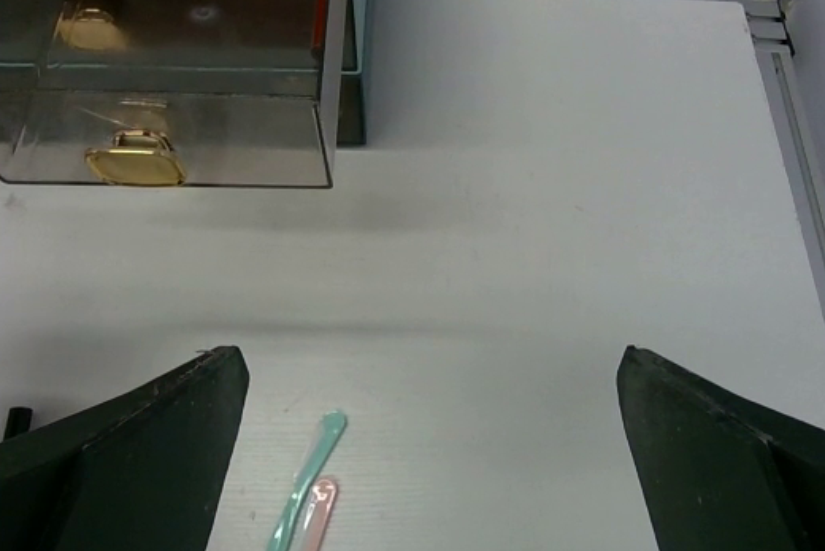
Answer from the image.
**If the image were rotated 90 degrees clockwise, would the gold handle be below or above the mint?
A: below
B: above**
B: above

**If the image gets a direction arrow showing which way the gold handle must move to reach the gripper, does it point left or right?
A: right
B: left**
A: right

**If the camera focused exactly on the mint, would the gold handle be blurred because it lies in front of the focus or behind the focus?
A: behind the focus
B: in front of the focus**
B: in front of the focus

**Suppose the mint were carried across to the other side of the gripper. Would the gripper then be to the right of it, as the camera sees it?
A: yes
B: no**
B: no

